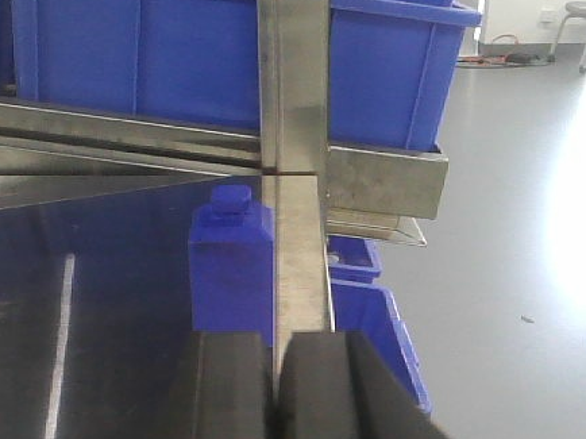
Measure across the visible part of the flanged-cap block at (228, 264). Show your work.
Actual size ~ 4.5 cm
Endpoints: (189, 264), (273, 264)
Size in pixels = 273 - 189 = 84 px
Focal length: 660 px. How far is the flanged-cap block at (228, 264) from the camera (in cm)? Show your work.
Depth = focal length * actual size / size in pixels = 660 * 4.5 / 84 = 35.4 cm
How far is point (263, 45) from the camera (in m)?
0.60
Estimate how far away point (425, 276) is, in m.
2.13
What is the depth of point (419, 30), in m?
0.66
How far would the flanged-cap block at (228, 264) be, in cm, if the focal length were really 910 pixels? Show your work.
Depth = focal length * actual size / size in pixels = 910 * 4.5 / 84 = 48.8 cm
